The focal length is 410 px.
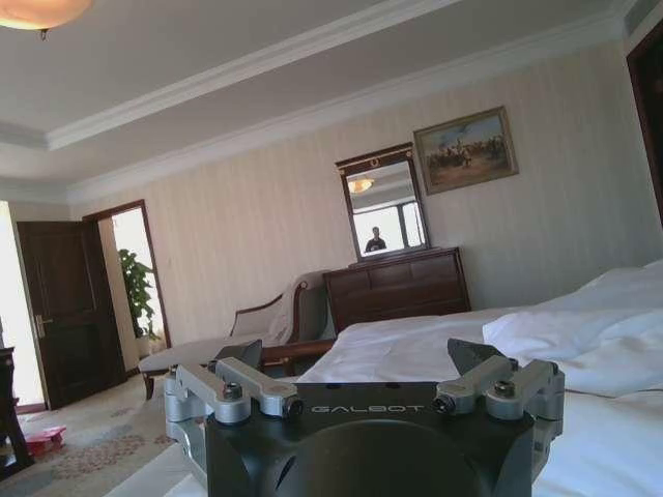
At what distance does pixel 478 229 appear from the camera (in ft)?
11.812

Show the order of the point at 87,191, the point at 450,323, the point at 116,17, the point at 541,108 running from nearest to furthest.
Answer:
the point at 450,323 < the point at 116,17 < the point at 541,108 < the point at 87,191

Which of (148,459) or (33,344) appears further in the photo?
(33,344)

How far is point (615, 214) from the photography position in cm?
328.1

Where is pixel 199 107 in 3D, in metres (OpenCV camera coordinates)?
(-1.125, -1.246, 3.446)

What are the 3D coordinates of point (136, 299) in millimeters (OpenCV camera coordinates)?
(-2441, 569, 5068)

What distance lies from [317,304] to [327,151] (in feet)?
4.876

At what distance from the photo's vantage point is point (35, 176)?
14.038 feet

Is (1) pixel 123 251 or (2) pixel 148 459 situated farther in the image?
(1) pixel 123 251

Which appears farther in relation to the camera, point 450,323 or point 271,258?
point 271,258

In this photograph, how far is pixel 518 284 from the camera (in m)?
3.517

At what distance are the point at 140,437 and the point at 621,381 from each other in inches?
123.67

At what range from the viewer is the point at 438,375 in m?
1.020

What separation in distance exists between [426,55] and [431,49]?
10.2 centimetres

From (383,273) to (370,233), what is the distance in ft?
1.931

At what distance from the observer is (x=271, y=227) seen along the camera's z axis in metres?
4.171

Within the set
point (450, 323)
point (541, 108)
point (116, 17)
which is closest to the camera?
point (450, 323)

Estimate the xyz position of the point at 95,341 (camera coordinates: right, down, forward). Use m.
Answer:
(-2.698, 0.995, 4.635)

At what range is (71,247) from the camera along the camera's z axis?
4583 mm

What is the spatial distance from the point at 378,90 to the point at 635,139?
2154 millimetres

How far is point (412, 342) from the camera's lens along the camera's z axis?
1.388 m

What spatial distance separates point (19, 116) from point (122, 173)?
1446 mm

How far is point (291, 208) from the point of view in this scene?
13.452ft
